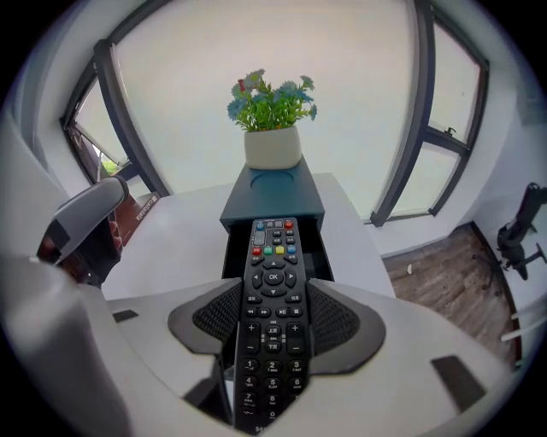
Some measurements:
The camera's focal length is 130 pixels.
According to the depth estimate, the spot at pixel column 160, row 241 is 262 mm from the camera.
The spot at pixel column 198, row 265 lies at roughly 208 mm from the camera.
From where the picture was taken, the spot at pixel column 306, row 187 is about 206 mm away.
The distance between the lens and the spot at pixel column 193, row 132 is 542 mm.
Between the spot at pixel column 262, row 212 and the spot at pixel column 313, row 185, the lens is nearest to the spot at pixel column 262, row 212.
